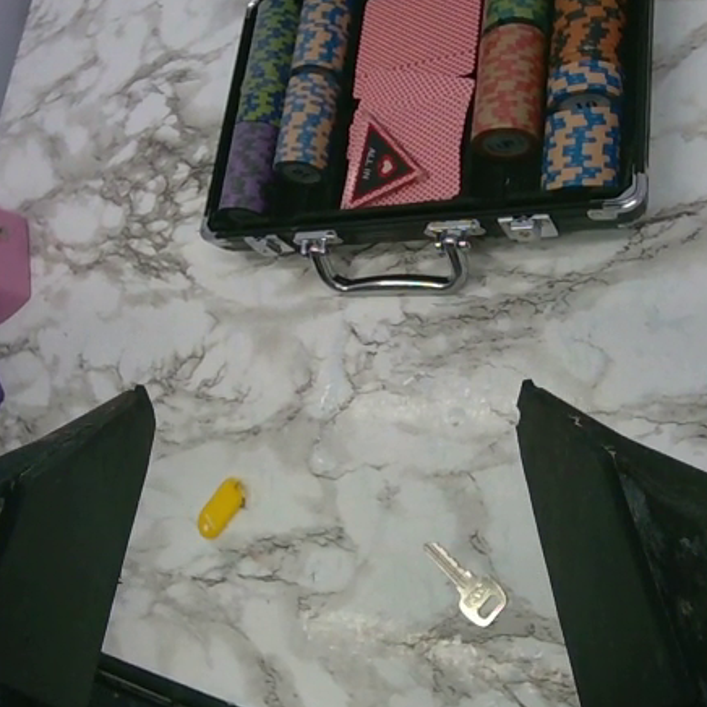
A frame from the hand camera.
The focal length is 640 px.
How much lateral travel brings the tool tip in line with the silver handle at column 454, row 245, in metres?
Right 0.062 metres

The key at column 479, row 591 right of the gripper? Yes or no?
Yes

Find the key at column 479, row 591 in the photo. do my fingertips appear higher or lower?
Higher

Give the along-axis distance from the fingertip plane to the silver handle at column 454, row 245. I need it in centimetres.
18.9 centimetres

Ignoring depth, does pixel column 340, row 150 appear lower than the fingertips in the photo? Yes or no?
No

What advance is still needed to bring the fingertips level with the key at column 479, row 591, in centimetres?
2.8 centimetres

